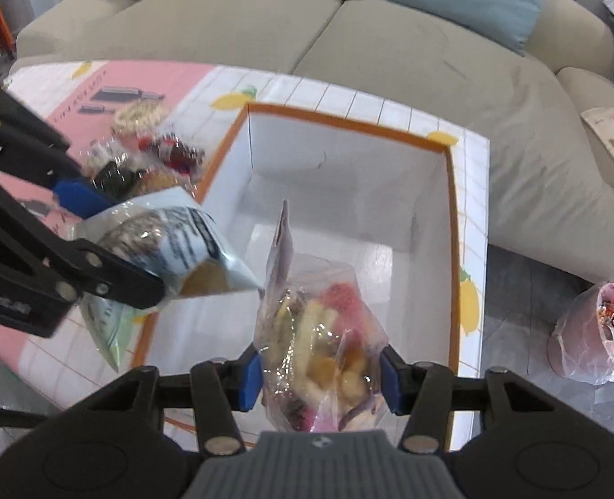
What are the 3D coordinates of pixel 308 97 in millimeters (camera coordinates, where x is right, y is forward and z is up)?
(0, 531, 256)

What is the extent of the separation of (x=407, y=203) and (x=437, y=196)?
81mm

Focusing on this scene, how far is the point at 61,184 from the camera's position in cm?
13.7

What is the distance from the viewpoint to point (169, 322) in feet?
0.82

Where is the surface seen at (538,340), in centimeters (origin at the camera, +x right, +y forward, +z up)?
(65.3, 76.7, -24.9)

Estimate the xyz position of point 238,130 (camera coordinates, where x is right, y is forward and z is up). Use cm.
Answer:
(-7.0, 32.8, 12.2)

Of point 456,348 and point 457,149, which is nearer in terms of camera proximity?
point 456,348

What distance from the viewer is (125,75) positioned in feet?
1.84

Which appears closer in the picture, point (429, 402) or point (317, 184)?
point (429, 402)

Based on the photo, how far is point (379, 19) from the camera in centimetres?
72.4

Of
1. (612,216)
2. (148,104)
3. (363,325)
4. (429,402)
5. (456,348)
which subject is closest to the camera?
(429,402)

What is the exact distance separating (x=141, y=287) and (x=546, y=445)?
153 millimetres

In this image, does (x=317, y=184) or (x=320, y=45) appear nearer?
(x=317, y=184)

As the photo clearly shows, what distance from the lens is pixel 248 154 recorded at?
1.222ft

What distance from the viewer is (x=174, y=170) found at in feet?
1.33

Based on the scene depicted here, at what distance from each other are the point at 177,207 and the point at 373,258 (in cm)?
26.9

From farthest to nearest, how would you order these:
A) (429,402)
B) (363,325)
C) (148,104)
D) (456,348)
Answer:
(148,104), (456,348), (363,325), (429,402)

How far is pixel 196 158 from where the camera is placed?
417mm

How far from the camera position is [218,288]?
0.522 ft

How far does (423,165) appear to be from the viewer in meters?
0.35

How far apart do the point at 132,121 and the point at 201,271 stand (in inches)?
16.11

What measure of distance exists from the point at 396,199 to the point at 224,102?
324mm

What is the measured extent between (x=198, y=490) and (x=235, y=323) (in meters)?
0.30
